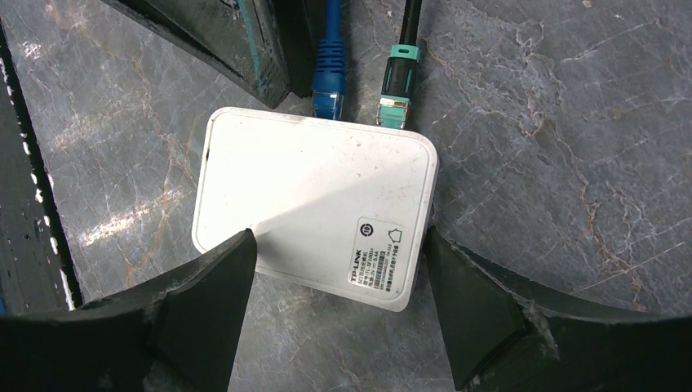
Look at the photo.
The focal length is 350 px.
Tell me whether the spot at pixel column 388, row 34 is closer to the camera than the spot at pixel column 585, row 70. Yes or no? No
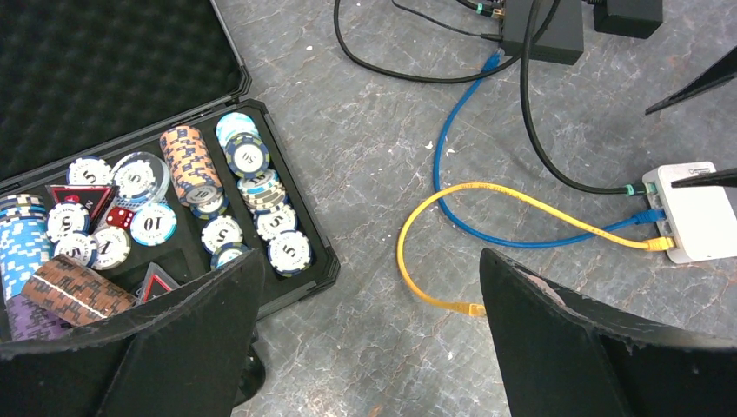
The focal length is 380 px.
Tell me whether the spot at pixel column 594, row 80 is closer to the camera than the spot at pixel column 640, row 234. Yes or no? No
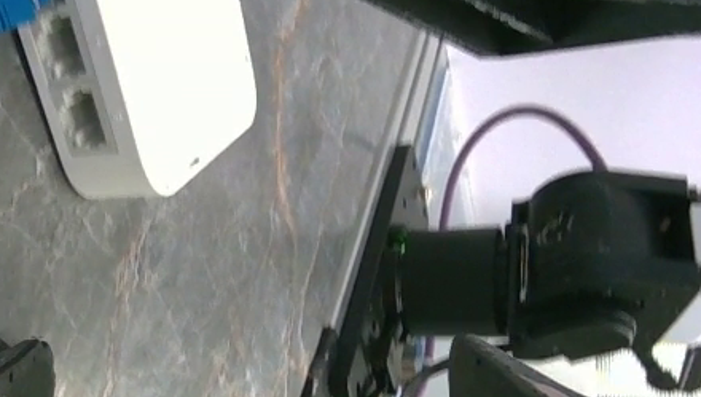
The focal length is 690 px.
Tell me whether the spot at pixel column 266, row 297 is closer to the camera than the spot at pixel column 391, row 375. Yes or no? Yes
